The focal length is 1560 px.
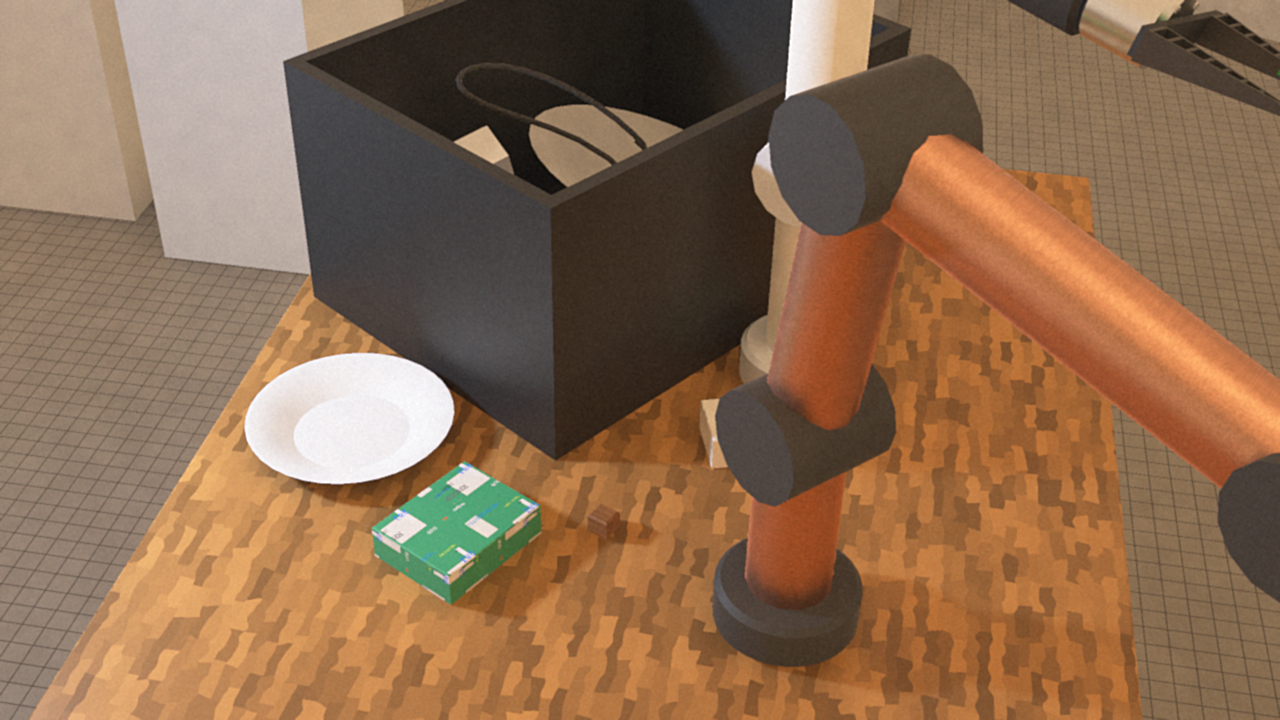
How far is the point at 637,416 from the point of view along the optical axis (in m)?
1.206

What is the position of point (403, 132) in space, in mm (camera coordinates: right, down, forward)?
(-170, -163, 1117)

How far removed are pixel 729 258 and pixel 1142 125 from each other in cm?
211.9

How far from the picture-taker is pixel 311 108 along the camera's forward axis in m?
1.194

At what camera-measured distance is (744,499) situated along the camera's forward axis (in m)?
1.132

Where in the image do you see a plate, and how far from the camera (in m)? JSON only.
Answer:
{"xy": [349, 418], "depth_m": 1.191}

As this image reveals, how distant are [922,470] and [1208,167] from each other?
2041mm

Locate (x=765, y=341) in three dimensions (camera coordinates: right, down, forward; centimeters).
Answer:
(9.9, -1.5, 122.8)

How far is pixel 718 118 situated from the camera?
1.133 metres

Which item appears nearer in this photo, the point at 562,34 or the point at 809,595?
the point at 809,595

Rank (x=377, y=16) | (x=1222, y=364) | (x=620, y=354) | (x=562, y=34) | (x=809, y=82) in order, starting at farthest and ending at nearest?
(x=377, y=16), (x=562, y=34), (x=620, y=354), (x=809, y=82), (x=1222, y=364)

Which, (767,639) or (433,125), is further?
(433,125)

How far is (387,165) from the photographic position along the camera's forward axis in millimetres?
1151

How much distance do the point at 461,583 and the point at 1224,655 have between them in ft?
4.199

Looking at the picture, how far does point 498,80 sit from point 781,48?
24.8 cm

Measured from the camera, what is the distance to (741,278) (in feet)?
4.068

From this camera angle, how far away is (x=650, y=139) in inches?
56.16

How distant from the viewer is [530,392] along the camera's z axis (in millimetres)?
1146
